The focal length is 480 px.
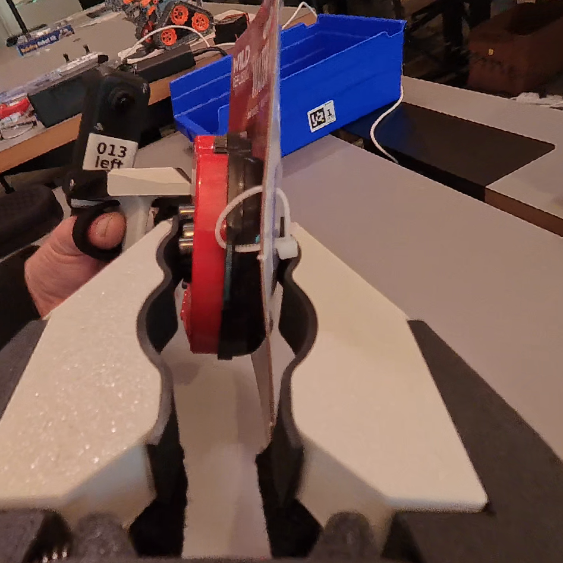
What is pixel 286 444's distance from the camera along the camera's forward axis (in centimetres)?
7.4

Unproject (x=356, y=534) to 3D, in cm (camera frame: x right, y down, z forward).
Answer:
(0.8, 3.1, 6.1)

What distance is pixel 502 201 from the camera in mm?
489

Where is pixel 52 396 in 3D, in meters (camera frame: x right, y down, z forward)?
(-0.037, 0.018, 0.073)

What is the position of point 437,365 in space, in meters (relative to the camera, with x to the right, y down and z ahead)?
(0.026, 0.015, 0.088)

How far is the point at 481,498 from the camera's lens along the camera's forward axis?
0.068 metres

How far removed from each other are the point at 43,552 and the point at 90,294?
52mm

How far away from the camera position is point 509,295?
1.271 ft

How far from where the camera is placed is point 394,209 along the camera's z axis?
1.669 feet

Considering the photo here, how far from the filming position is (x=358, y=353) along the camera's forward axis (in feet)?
0.290

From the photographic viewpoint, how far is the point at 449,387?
84mm

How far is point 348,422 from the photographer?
7.5cm

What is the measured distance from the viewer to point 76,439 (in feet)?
0.222
